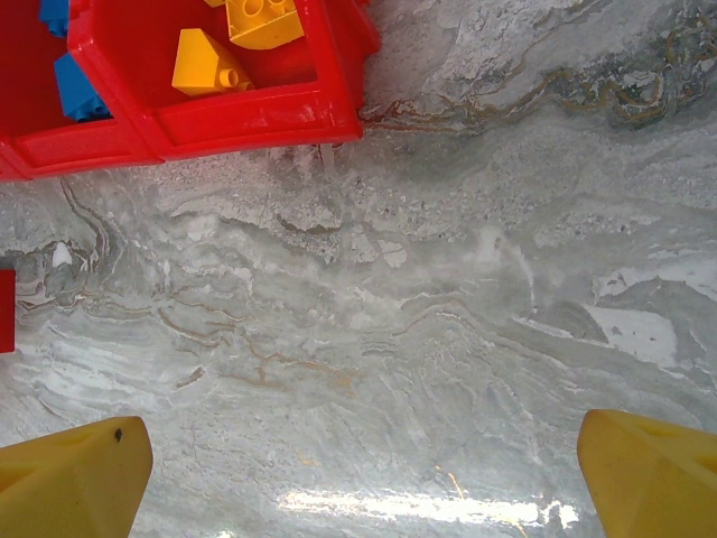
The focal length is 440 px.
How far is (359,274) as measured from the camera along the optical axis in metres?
0.23

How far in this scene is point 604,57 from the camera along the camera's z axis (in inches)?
7.35

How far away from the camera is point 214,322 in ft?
0.86

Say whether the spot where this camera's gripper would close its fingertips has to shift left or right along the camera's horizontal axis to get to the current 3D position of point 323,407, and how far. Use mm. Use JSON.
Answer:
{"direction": "left", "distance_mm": 20}

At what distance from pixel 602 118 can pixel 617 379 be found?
11.0 cm

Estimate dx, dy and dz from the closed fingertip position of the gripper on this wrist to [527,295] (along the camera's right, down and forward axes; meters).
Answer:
(0.073, -0.024, 0.101)

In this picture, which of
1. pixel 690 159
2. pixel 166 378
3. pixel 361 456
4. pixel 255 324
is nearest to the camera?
pixel 690 159

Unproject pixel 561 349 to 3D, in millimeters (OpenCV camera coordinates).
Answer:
(87, 34, 188)

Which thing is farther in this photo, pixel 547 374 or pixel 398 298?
pixel 398 298

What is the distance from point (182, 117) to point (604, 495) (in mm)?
227

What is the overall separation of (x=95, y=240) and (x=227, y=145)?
149mm

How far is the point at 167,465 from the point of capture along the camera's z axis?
0.27 metres

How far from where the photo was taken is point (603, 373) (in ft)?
0.59

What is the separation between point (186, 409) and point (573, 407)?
0.704 feet

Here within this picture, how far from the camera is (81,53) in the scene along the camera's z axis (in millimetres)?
201

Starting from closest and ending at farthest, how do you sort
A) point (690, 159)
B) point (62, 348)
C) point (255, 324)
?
point (690, 159) → point (255, 324) → point (62, 348)

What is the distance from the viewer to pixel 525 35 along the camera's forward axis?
20.0 centimetres

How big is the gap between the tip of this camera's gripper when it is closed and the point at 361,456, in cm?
14.1

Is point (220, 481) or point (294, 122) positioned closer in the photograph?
point (294, 122)

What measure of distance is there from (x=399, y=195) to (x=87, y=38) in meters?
0.16

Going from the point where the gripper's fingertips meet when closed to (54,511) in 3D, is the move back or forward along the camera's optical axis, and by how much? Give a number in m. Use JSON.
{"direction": "back", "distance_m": 0.027}

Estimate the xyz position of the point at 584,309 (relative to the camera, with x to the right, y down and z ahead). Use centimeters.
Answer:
(9.5, 1.7, 18.5)

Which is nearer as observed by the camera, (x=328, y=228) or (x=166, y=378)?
(x=328, y=228)

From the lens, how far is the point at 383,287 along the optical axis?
22.1 cm

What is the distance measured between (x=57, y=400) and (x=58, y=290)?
79mm

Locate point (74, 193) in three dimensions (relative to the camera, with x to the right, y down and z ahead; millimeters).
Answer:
(-209, -56, 317)

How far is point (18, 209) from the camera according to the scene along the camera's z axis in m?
0.34
